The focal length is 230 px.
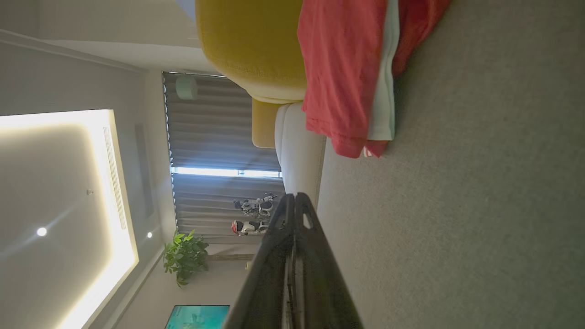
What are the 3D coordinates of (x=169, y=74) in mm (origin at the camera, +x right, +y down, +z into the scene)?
(-1892, -1656, 3402)

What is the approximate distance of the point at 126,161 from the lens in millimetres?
3102

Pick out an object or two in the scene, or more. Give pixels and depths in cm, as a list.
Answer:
- garment [342,68]: 18.1 cm

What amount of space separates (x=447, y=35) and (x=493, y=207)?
4.48 inches

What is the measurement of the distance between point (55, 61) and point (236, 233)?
132.41 inches

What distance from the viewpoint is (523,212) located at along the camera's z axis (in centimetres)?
10.3

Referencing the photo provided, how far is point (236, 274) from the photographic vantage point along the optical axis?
3483 millimetres

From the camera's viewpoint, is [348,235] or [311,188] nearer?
[348,235]

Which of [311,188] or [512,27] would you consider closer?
[512,27]

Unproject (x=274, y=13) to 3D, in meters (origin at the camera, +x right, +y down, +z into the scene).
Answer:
(-0.040, -0.365, 0.479)

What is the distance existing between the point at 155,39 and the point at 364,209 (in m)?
2.043

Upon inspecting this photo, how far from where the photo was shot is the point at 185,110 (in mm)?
3607

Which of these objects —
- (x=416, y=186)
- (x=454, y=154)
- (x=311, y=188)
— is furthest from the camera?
(x=311, y=188)

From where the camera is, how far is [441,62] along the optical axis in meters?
0.148

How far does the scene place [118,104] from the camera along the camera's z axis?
284.1 centimetres

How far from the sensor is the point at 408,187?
17.8cm

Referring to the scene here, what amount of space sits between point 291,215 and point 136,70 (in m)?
4.158

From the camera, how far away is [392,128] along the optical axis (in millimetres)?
189
